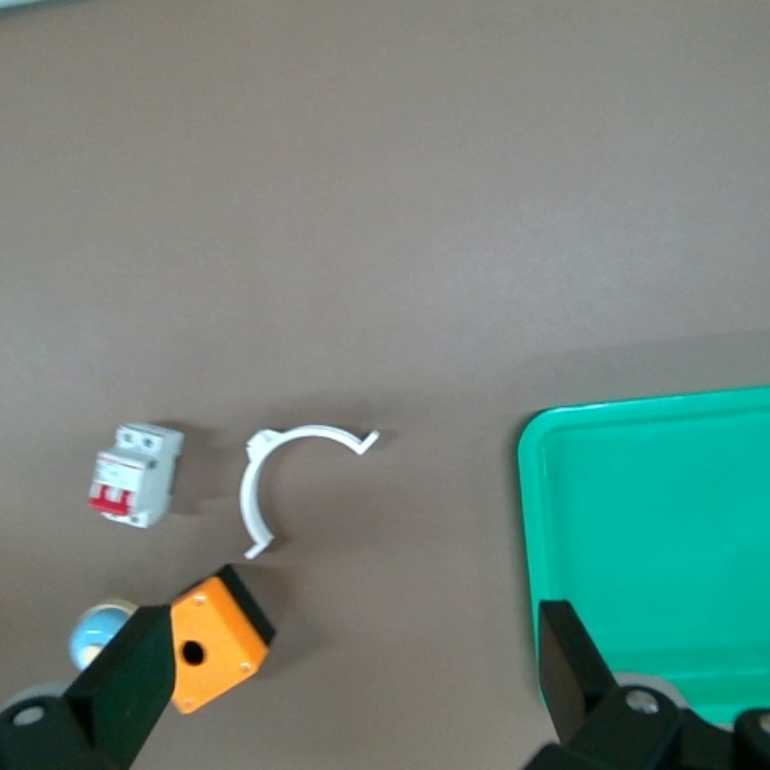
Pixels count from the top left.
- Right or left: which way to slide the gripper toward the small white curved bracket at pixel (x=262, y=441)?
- left
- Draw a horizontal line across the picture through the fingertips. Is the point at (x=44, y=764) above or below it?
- below
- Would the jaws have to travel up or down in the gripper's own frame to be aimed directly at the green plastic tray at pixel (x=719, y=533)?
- down
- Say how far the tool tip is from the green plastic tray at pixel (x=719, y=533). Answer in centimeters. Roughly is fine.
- about 44 centimeters
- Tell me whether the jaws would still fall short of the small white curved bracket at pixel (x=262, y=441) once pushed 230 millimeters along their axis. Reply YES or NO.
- YES
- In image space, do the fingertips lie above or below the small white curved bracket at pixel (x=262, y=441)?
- below
